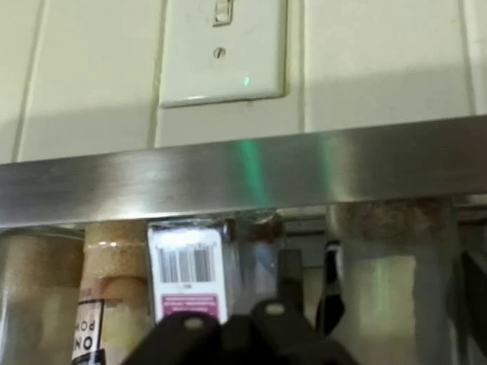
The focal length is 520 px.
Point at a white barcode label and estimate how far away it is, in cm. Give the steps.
Pixel: (186, 263)
Opposite edges: (185, 249), (187, 282)
Apparent size = √((187 − 185)² + (282 − 249)²) = 33 px
True size ≈ 1.2 cm
Distance = focal length × true size ÷ apparent size = 520 × 1.2 ÷ 33 = 18.9 cm
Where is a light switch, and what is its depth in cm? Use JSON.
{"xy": [225, 29], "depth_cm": 28.5}
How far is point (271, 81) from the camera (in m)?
0.270
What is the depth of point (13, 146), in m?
0.297
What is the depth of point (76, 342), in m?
0.203
